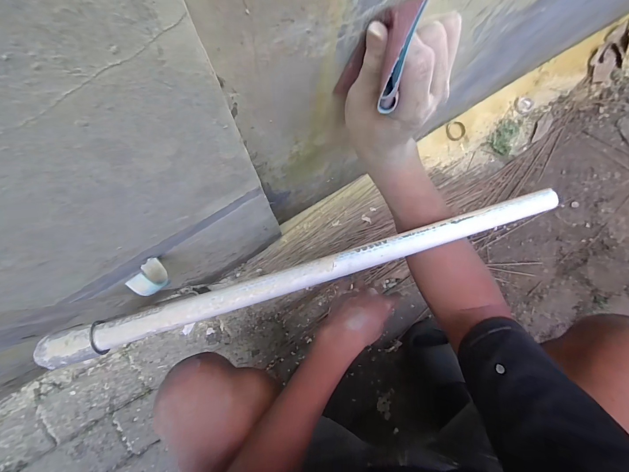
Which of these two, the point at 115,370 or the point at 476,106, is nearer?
the point at 115,370

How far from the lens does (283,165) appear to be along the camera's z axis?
346 millimetres

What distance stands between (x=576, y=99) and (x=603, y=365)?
0.798 metres

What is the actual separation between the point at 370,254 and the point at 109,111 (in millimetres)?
213

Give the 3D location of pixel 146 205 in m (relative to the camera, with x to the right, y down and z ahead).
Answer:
(-0.104, -0.019, 0.182)

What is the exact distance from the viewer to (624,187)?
0.778 m

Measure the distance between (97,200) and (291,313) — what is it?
587 millimetres

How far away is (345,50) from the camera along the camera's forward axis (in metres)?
0.206

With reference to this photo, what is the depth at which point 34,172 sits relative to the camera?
11.1 centimetres

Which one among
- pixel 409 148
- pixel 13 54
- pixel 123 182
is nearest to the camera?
pixel 13 54

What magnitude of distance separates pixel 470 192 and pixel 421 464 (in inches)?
23.88

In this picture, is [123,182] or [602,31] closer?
[123,182]

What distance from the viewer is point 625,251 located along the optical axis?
0.761 meters

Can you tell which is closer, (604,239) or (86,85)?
(86,85)

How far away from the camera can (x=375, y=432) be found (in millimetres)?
672

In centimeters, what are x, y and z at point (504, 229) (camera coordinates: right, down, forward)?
(48.9, -1.7, 76.0)

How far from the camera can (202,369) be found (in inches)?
14.84

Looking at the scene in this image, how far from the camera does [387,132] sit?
0.235 m

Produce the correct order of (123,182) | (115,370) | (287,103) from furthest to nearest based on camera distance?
(115,370) → (287,103) → (123,182)

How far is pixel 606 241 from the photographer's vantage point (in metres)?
0.762

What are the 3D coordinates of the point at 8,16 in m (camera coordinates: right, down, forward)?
(-0.070, -0.050, 0.067)

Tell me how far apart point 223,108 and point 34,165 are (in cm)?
7.6

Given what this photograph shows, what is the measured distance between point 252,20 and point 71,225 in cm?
14.1
